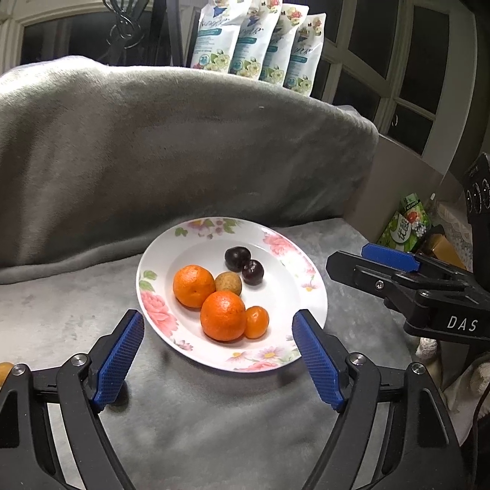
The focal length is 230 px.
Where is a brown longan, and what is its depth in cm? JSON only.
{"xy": [228, 283], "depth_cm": 20.4}
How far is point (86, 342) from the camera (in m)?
0.162
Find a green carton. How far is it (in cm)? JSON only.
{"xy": [407, 222], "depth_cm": 51.7}
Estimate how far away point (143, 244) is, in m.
0.254
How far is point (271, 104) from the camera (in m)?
0.204
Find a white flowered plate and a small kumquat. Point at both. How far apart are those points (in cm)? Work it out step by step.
White flowered plate: pixel (282, 241), depth: about 26.0 cm
Small kumquat: pixel (256, 322), depth: about 18.4 cm
Offset across the image: about 8.2 cm
Depth offset = 26.0 - 18.4 = 7.6 cm
Distance = sqrt(offset across the image^2 + depth offset^2) = sqrt(8.2^2 + 7.6^2) = 11.2 cm
